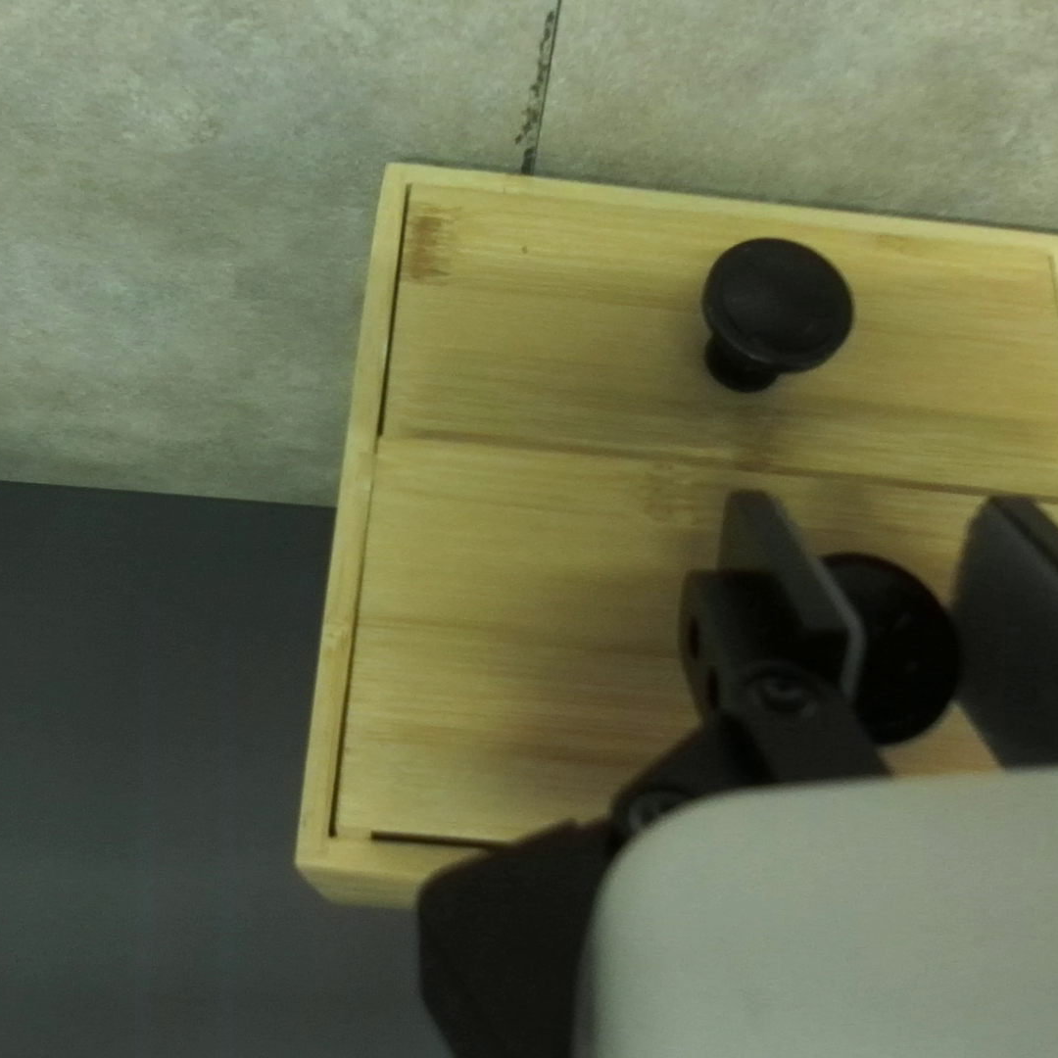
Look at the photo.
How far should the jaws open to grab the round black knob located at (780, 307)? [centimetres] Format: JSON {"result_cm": 2.9}
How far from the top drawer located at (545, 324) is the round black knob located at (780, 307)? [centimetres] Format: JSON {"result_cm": 4.9}
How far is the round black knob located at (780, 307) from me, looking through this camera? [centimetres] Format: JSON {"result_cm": 21.0}
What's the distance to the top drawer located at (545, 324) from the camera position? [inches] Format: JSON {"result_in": 9.0}
